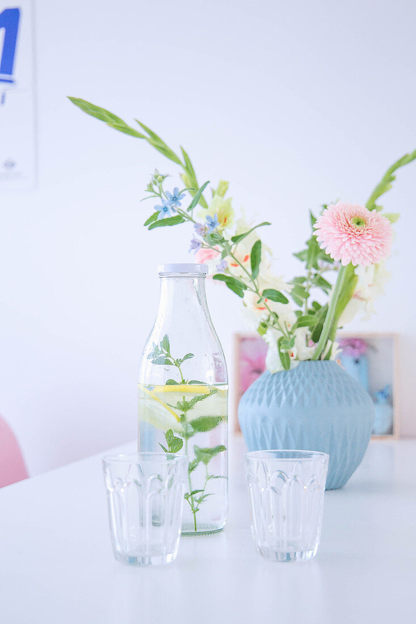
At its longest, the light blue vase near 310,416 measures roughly 0.154 metres.
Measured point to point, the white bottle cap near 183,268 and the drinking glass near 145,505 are 0.238 metres apart.
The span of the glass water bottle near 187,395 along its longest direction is 0.254 metres.
